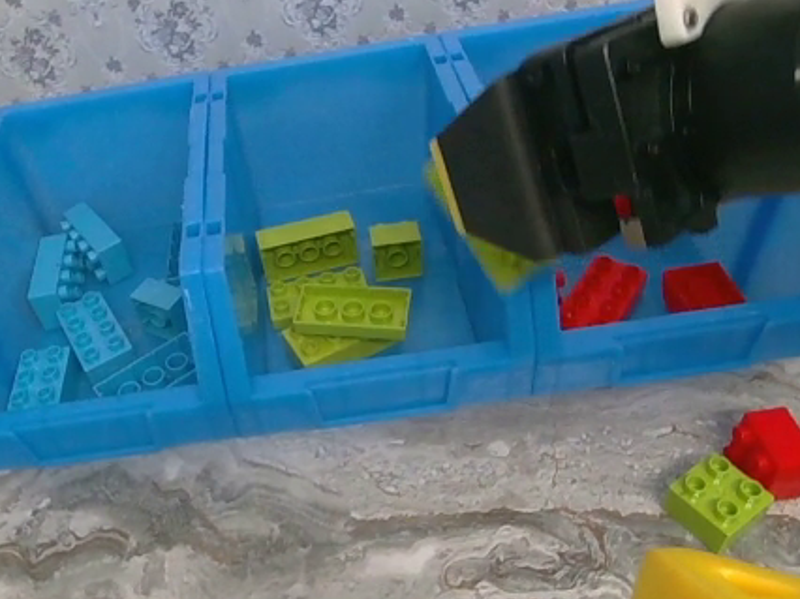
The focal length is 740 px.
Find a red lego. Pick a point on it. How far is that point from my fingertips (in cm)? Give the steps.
Where the fingertips would meet: pixel (305, 590), depth ≈ 9.3 cm
Red lego: pixel (774, 449), depth ≈ 33.0 cm
Ahead = object depth - fingertip depth = 33.0 - 9.3 = 23.7 cm
Right of the fingertips ≈ 21.6 cm
Down from the fingertips ≈ 2.7 cm
Distance = sqrt(ahead^2 + right^2 + down^2) = sqrt(23.7^2 + 21.6^2 + 2.7^2) = 32.2 cm
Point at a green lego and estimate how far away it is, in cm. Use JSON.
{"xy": [718, 500], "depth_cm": 33.0}
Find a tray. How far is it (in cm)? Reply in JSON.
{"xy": [380, 378], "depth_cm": 36.4}
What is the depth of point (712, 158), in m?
0.21
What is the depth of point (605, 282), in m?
0.43
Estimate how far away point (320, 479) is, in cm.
39.1
